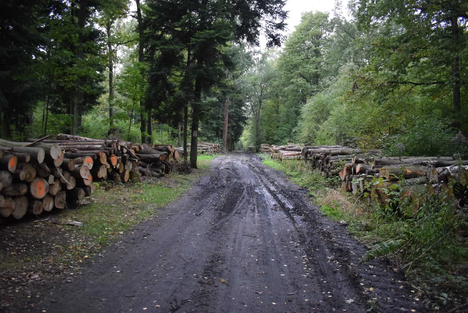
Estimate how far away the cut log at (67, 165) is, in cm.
647.7
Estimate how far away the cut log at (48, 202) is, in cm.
591.0
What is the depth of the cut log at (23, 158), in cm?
544.5
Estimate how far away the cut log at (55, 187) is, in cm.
610.5
